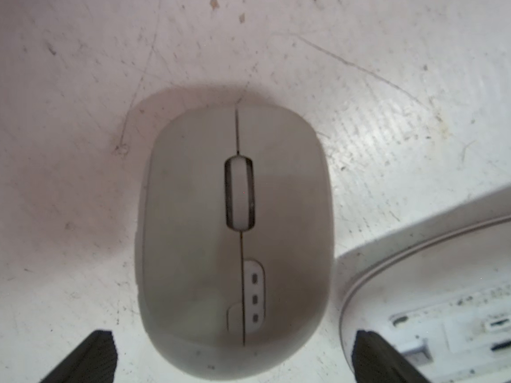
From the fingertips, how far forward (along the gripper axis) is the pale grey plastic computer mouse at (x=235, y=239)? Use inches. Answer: 0.2
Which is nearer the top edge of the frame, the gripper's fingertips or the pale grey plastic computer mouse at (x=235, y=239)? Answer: the pale grey plastic computer mouse at (x=235, y=239)
